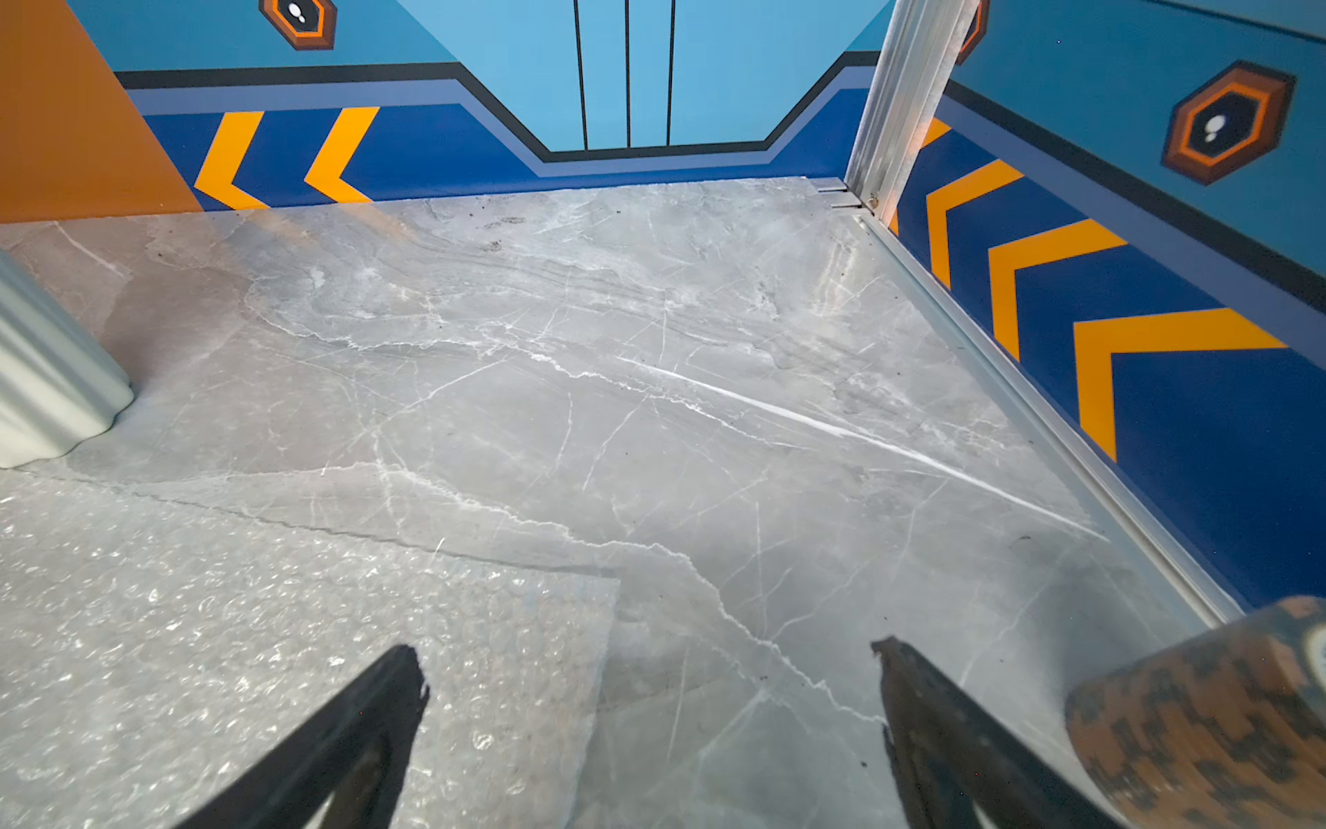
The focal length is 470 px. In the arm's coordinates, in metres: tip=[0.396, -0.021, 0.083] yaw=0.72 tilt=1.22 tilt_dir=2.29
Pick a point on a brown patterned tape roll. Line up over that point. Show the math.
Brown patterned tape roll: at (1199, 729)
Going straight down, the gripper lands at: (648, 743)
Offset right in the picture: about 0.138 m
Offset up in the picture: about -0.002 m
Picture right, in the arm's axes = (cos(yaw), sin(yaw)) = (cos(0.72), sin(0.72)) = (0.752, 0.659)
Picture up, in the arm's axes = (-sin(yaw), cos(yaw)) = (-0.659, 0.752)
Move = offset right * picture right + offset up * picture up = 0.138 * (0.752, 0.659) + (-0.002) * (-0.659, 0.752) = (0.105, 0.089) m
New position = tip + move = (0.396, -0.021) + (0.105, 0.089) = (0.501, 0.068) m
Distance to move = sqrt(0.105^2 + 0.089^2) = 0.138 m
Lined up before moving (within 0.02 m)? 0.138 >= 0.02, so no
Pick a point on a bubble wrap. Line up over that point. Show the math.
Bubble wrap: at (190, 623)
Going straight down, the gripper lands at: (648, 743)
Offset right in the picture: about -0.166 m
Offset up in the picture: about 0.032 m
Picture right, in the arm's axes = (cos(yaw), sin(yaw)) = (cos(0.72), sin(0.72)) = (0.752, 0.659)
Picture up, in the arm's axes = (-sin(yaw), cos(yaw)) = (-0.659, 0.752)
Move = offset right * picture right + offset up * picture up = -0.166 * (0.752, 0.659) + 0.032 * (-0.659, 0.752) = (-0.146, -0.085) m
New position = tip + move = (0.396, -0.021) + (-0.146, -0.085) = (0.250, -0.106) m
Distance to move = sqrt((-0.146)^2 + (-0.085)^2) = 0.169 m
Lined up before moving (within 0.02 m)? 0.169 >= 0.02, so no
